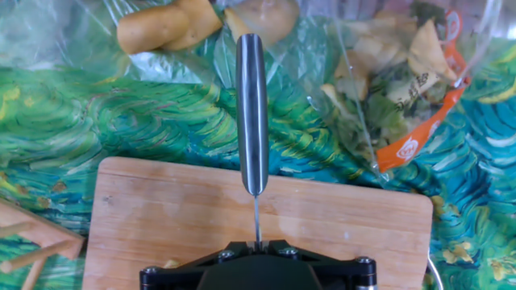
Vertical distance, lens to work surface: 369 millimeters.
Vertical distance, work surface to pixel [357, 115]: 24 millimeters.
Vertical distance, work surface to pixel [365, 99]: 25 millimeters.
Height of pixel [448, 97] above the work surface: 45 millimeters.
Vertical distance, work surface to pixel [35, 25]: 17 millimeters.
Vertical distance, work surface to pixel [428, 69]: 56 millimeters.
